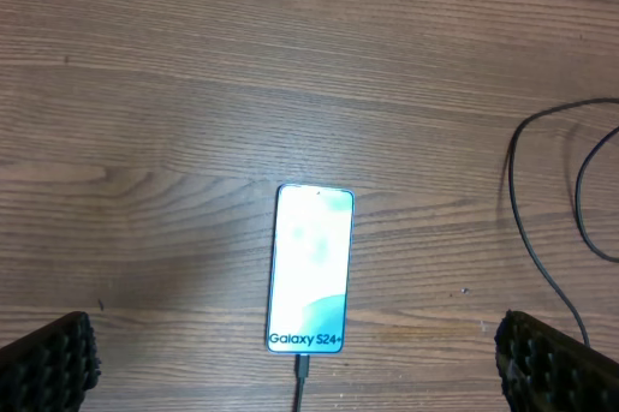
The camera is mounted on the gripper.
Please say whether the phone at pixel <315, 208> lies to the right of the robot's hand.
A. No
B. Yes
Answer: B
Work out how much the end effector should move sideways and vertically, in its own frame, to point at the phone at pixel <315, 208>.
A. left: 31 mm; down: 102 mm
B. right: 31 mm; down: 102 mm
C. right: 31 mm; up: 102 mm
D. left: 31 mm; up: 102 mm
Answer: B
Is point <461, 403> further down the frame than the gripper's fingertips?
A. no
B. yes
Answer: B
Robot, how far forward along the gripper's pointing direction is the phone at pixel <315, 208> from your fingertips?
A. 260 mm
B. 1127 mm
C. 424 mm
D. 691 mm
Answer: A
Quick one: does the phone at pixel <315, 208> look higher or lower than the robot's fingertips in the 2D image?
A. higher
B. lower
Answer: A
